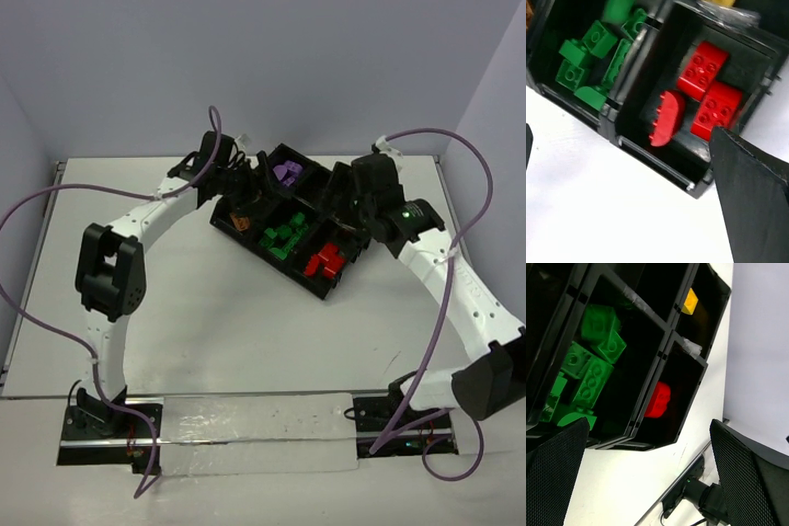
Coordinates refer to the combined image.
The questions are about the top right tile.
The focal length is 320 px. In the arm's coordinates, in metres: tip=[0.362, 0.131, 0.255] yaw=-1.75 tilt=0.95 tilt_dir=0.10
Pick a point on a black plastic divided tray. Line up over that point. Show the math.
Black plastic divided tray: at (658, 169)
Going straight down, the gripper lands at: (698, 116)
Offset right in the picture ≈ -0.047 m
Offset up in the picture ≈ -0.060 m
Picture right, in the arm's axes = (cos(yaw), sin(yaw)) = (cos(-1.75), sin(-1.75)) = (-0.178, -0.984)
Picture up, in the arm's axes = (-sin(yaw), cos(yaw)) = (0.984, -0.178)
Move = offset right × picture right + offset up × picture up = -0.047 × (-0.178, -0.984) + (-0.060) × (0.984, -0.178) = (-0.051, 0.057) m
New position = tip + move = (0.362, 0.131) + (-0.051, 0.057) = (0.311, 0.188) m
Distance to move = √((-0.051)² + 0.057²) = 0.076 m
Lined up to begin with (within 0.02 m)? 0.076 ≥ 0.02, so no
